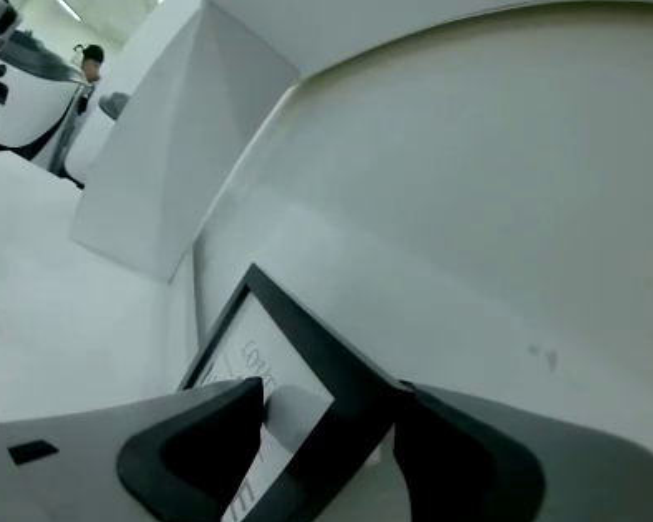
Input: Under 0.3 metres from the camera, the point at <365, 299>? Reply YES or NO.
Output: YES
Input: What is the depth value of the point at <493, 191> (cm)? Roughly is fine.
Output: 11
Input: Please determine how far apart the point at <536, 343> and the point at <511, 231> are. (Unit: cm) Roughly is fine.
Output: 5
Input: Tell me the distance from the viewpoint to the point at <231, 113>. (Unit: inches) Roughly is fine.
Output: 15
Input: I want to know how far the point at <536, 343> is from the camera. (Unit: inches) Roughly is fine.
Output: 3
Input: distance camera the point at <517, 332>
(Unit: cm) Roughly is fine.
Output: 8
